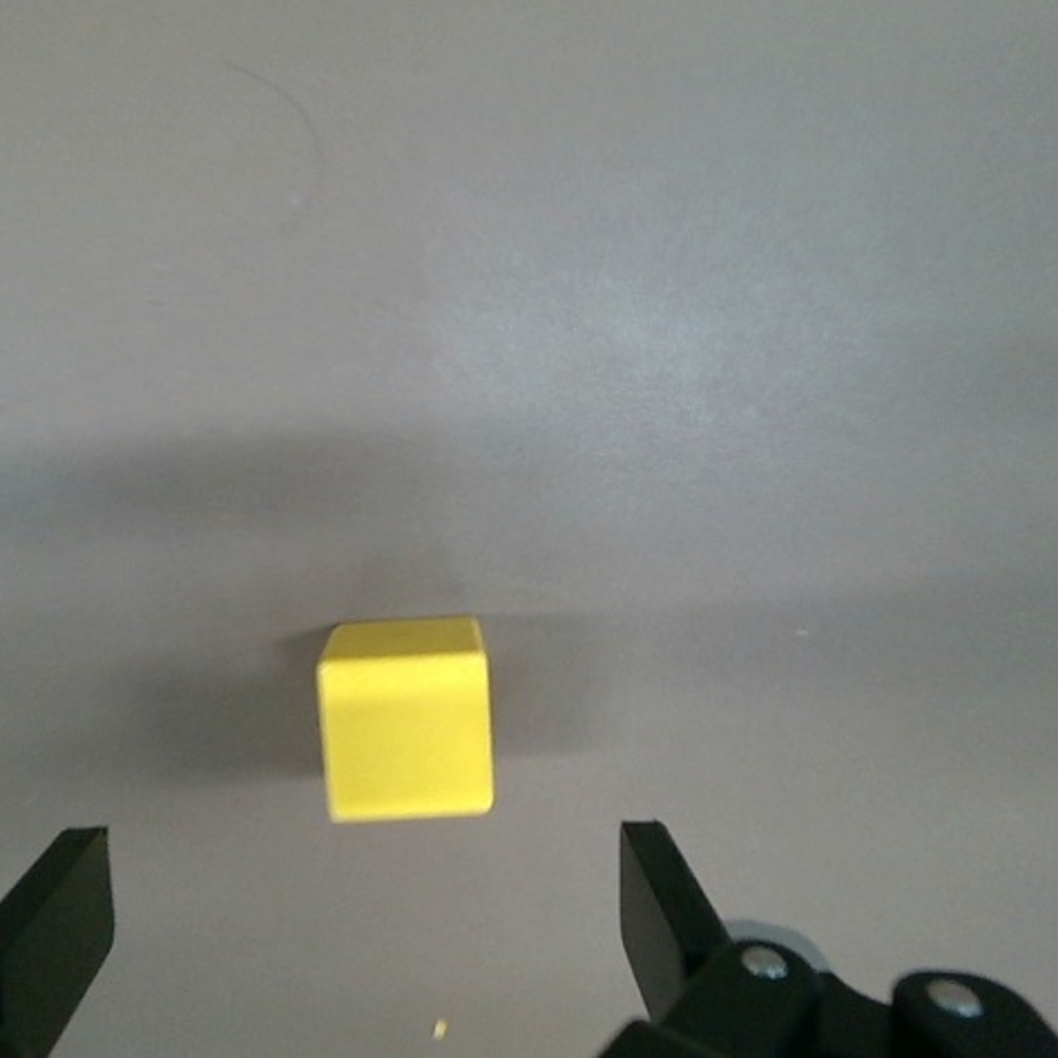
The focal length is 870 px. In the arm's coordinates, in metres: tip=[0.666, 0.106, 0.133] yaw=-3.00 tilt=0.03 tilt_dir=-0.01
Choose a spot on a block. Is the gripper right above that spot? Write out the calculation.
Block: at (409, 717)
Going straight down, the gripper lands at: (393, 695)
Offset right in the picture ≈ 0.005 m
Offset up in the picture ≈ -0.007 m
Picture right, in the arm's axes = (cos(yaw), sin(yaw)) = (cos(-3.00), sin(-3.00)) = (-0.990, -0.141)
Picture up, in the arm's axes = (-sin(yaw), cos(yaw)) = (0.141, -0.990)
Move = offset right · picture right + offset up · picture up = 0.005 · (-0.990, -0.141) + (-0.007) · (0.141, -0.990) = (-0.006, 0.006) m
Target = tip + move = (0.666, 0.106) + (-0.006, 0.006) = (0.660, 0.112) m
Length of the move = √((-0.006)² + 0.006²) = 0.008 m
Lined up (within 0.02 m)? 0.008 < 0.02, so yes
